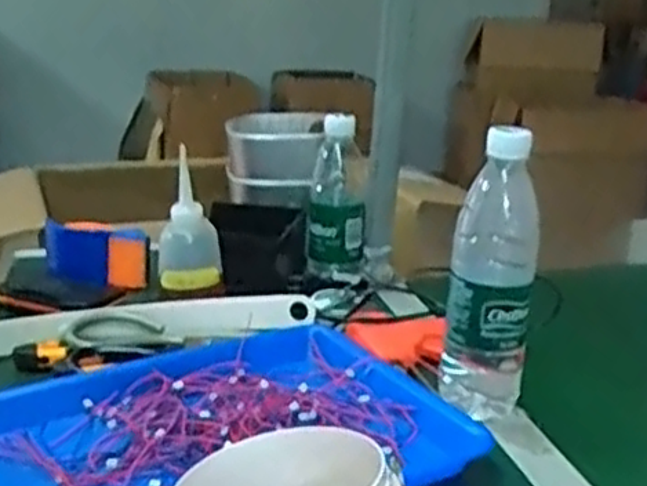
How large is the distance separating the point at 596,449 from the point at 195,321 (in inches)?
25.55

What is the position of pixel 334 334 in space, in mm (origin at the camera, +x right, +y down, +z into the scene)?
(10, 81, 781)

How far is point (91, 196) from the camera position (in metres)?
1.476

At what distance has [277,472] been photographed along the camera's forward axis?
50.0cm

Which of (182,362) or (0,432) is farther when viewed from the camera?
(182,362)

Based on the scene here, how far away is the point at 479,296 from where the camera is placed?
659 mm

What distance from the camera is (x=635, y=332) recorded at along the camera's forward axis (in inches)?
45.26

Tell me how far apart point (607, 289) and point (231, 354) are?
59.8 centimetres

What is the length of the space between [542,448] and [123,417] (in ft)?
1.041

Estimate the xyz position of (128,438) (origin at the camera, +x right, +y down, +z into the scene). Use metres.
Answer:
(-0.142, 0.142, 0.639)

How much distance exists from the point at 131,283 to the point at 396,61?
0.373 meters

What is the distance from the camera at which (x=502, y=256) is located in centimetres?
66.9

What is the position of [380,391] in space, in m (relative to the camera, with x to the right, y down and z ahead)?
(0.045, 0.118, 0.701)

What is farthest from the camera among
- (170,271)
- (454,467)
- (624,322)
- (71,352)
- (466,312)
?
(624,322)

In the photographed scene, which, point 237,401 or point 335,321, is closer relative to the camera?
point 237,401

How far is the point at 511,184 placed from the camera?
653 millimetres

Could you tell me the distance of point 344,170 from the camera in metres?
0.941

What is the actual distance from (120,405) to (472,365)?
0.905ft

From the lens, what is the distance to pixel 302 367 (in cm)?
76.3

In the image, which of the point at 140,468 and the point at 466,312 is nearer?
the point at 140,468

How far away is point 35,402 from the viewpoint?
2.204 ft

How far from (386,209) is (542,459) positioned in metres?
0.398

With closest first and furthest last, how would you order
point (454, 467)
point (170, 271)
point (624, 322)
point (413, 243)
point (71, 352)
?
point (454, 467)
point (71, 352)
point (170, 271)
point (624, 322)
point (413, 243)
